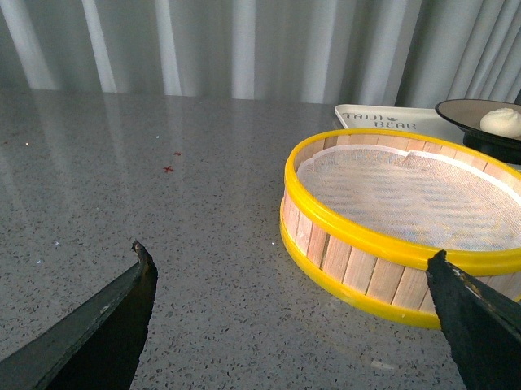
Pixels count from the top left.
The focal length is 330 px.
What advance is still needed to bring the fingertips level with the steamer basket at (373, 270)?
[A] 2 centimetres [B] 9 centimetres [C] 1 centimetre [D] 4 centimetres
B
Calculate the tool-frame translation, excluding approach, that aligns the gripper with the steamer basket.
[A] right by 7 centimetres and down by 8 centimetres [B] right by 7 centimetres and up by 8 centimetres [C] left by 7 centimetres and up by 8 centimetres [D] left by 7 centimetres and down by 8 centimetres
A
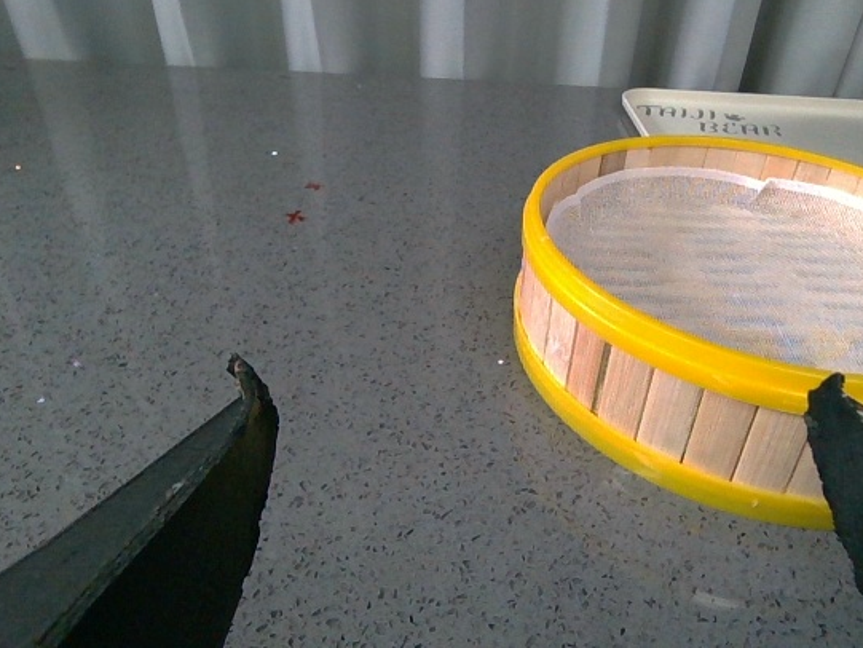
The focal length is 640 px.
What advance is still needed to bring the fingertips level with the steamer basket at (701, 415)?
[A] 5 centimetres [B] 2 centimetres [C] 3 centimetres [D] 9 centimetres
D
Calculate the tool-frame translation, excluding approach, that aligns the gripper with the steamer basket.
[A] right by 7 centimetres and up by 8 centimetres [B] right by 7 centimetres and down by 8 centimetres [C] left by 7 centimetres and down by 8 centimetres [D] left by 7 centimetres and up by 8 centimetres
B
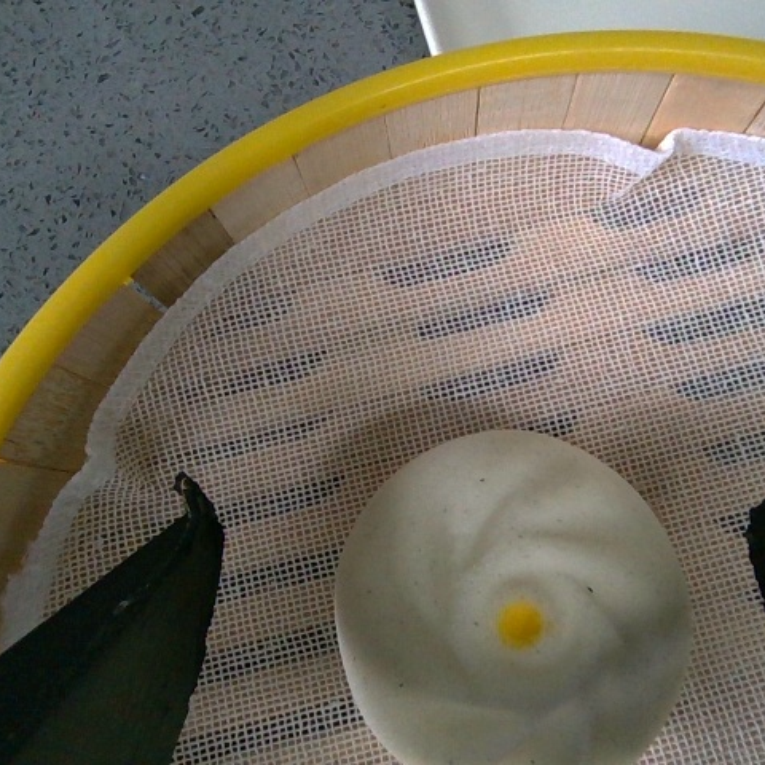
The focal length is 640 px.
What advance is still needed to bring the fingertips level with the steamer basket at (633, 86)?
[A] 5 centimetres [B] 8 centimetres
A
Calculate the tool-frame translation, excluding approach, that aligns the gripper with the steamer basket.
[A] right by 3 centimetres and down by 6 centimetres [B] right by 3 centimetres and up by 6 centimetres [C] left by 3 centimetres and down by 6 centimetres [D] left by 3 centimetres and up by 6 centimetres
B
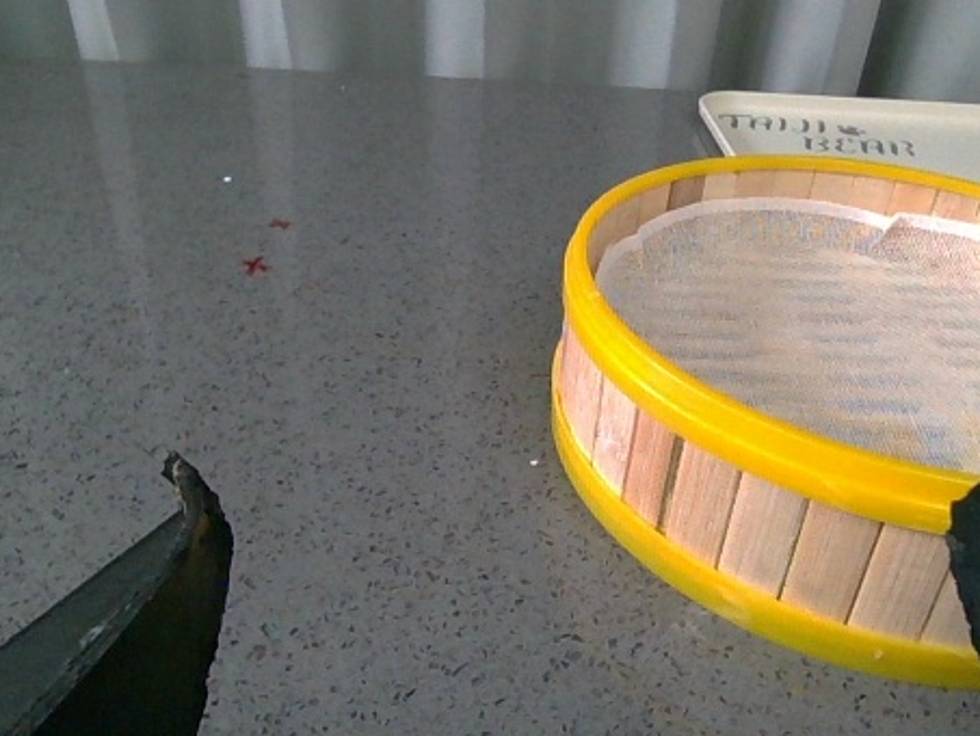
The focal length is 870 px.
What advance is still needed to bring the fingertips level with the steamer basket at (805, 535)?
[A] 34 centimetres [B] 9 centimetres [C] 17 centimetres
B
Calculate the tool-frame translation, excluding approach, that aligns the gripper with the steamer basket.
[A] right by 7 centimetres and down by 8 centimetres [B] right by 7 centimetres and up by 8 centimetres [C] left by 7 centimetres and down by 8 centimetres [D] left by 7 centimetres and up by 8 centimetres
A
